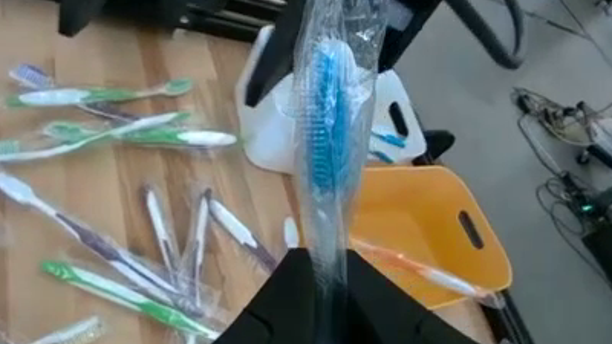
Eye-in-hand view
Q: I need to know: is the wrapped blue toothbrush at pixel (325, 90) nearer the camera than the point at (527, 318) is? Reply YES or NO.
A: YES
